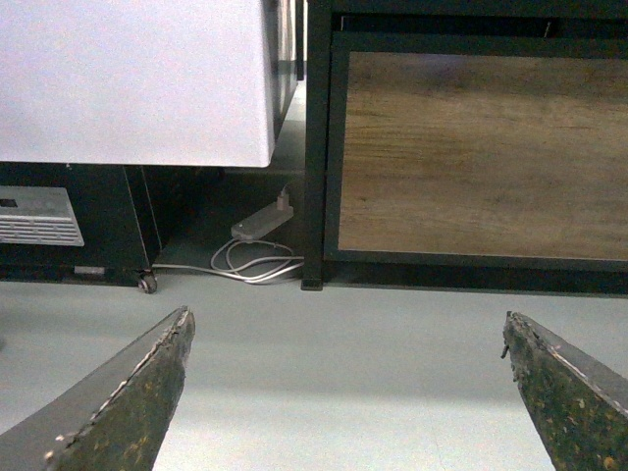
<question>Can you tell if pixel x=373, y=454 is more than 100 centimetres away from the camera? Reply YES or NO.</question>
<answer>NO</answer>
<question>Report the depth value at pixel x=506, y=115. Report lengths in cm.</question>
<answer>It's roughly 70.6 centimetres from the lens.</answer>
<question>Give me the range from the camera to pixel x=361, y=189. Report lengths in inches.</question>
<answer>Depth: 31.5 inches.</answer>
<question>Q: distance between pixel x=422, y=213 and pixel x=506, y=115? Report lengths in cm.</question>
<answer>~23.9 centimetres</answer>
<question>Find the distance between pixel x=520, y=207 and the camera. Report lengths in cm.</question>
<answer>Its depth is about 80.8 centimetres.</answer>
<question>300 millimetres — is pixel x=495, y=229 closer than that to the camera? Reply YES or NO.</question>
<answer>NO</answer>
